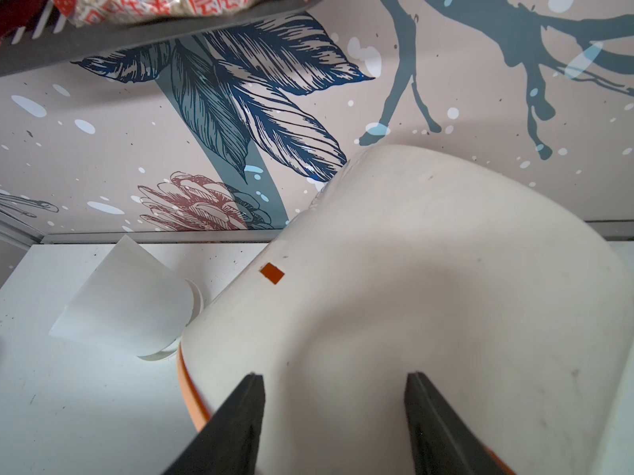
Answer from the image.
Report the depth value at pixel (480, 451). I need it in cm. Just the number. 6.4
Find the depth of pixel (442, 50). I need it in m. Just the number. 0.251
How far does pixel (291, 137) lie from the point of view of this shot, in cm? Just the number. 35.9
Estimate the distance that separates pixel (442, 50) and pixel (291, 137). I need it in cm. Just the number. 19.4
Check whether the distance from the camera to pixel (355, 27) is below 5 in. No.
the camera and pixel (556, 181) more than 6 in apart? Yes.
